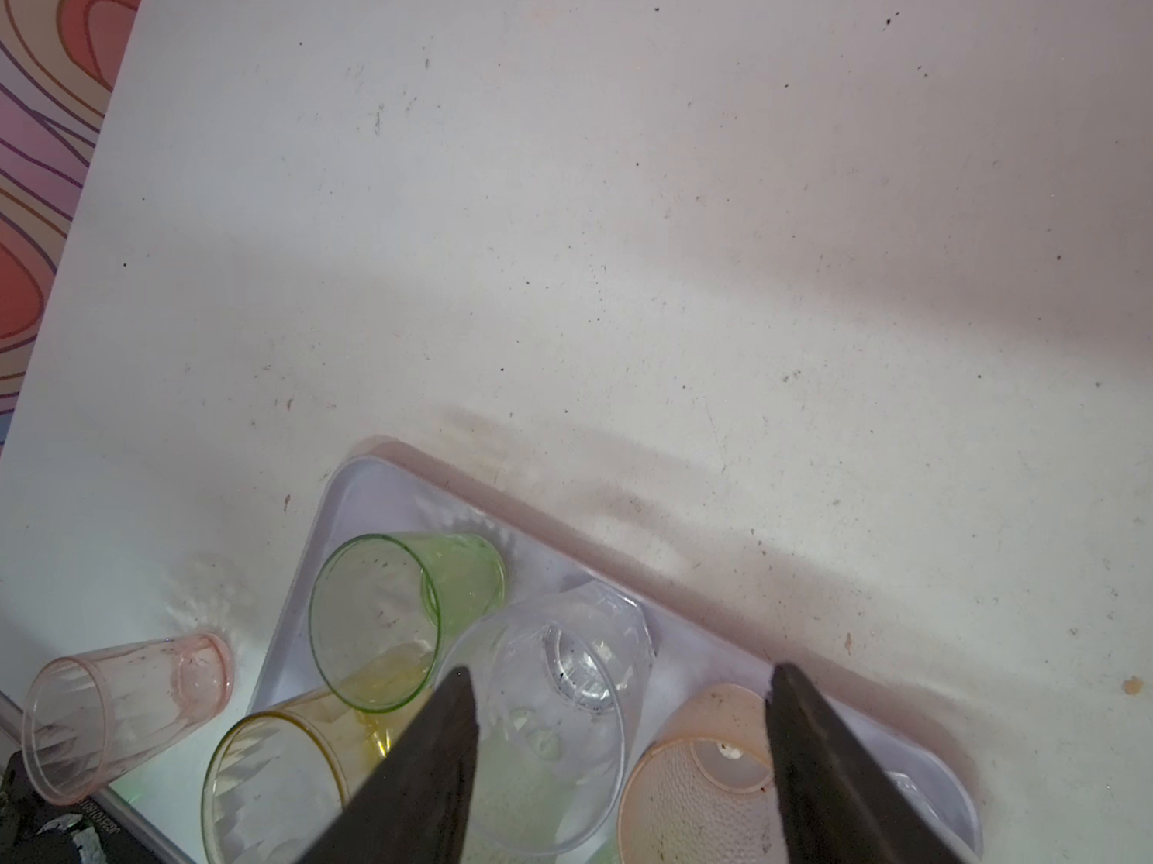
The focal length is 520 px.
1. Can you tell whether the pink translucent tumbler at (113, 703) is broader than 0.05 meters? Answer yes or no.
Yes
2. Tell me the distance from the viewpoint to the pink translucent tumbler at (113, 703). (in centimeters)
30.3 centimeters
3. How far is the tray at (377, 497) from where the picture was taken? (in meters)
0.337 meters
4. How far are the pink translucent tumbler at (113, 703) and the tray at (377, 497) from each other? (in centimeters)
17.8 centimeters
